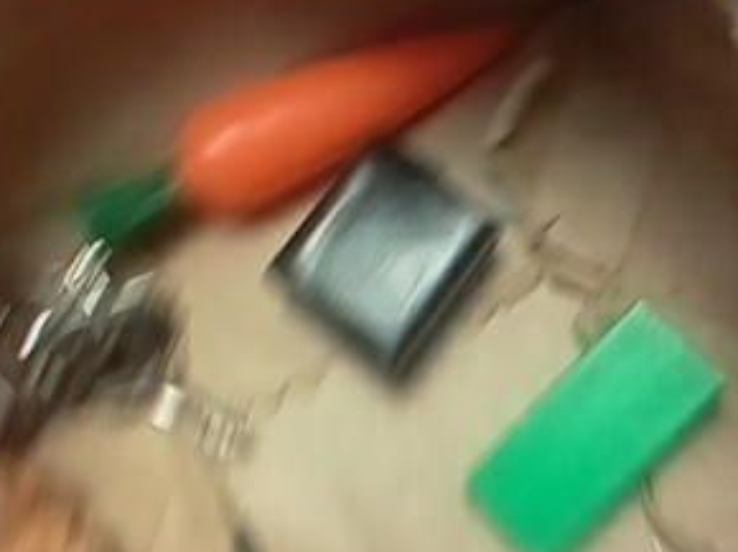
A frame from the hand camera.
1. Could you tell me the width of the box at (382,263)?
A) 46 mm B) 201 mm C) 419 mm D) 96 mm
A)
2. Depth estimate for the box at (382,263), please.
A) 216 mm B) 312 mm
A)
